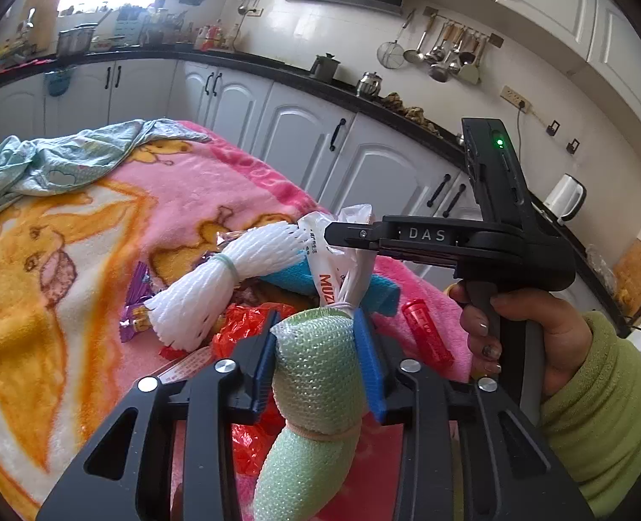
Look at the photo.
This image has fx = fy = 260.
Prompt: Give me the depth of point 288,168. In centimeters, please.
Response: 101.9cm

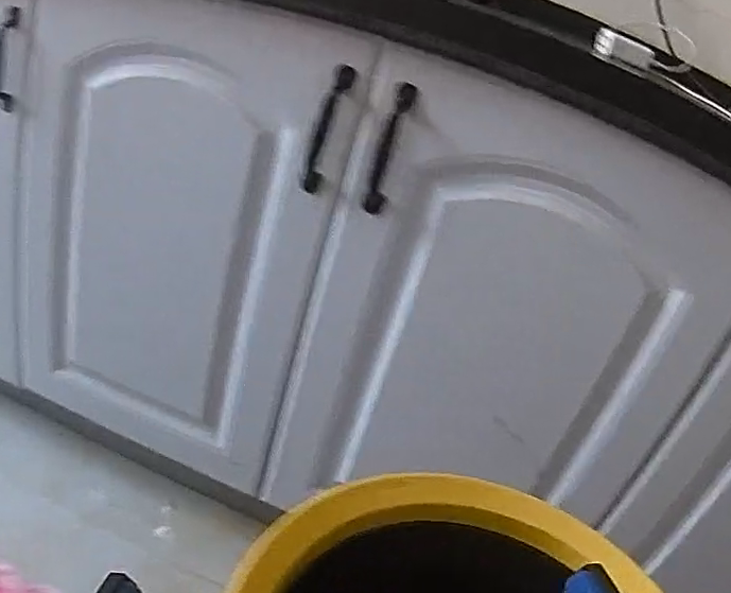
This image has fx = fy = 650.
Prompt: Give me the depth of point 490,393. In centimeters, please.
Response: 66.4cm

